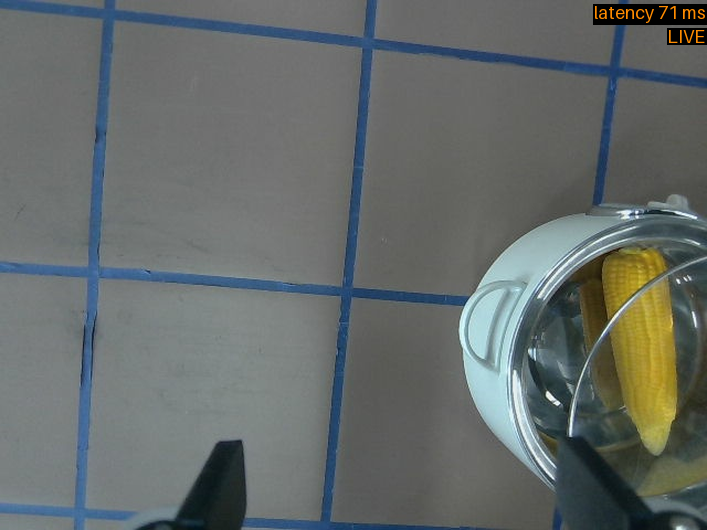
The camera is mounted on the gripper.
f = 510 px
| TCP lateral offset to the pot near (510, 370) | 10.1 cm to the right. |
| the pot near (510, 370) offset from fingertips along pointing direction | 21.1 cm. |
